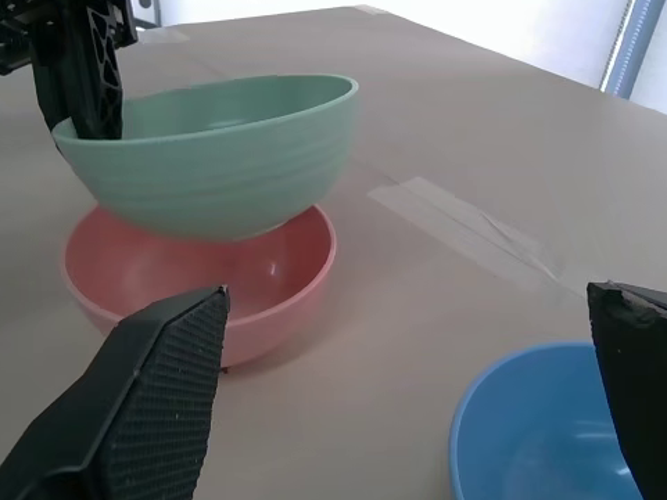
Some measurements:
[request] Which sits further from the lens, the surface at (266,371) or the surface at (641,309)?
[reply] surface at (266,371)
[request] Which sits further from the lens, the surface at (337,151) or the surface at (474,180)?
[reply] surface at (474,180)
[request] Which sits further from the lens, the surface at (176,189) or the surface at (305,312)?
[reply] surface at (305,312)
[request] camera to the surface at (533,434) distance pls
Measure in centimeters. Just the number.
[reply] 22.8
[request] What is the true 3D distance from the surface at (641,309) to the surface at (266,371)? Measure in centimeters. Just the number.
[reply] 21.8
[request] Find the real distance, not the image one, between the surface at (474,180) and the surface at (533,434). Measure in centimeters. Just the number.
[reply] 27.0
